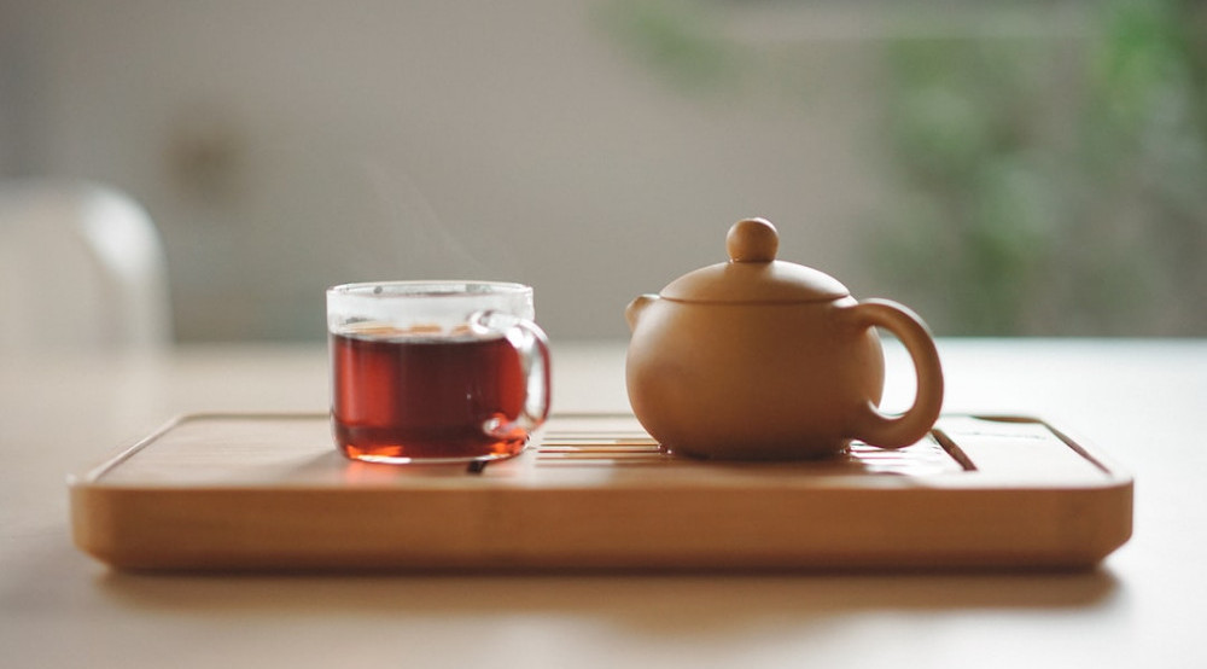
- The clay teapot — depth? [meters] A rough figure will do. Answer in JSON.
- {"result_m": 0.76}
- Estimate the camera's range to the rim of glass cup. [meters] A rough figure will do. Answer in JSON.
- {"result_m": 0.83}
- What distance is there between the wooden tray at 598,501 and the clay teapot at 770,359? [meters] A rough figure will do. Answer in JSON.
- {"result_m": 0.09}
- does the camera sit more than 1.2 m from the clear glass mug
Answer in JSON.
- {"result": false}
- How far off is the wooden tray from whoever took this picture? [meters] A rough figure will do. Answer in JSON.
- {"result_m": 0.72}
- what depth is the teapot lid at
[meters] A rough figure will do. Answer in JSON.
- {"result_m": 0.78}
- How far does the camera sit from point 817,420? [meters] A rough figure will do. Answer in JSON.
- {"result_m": 0.76}
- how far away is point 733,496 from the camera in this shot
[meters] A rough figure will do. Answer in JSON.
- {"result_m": 0.72}
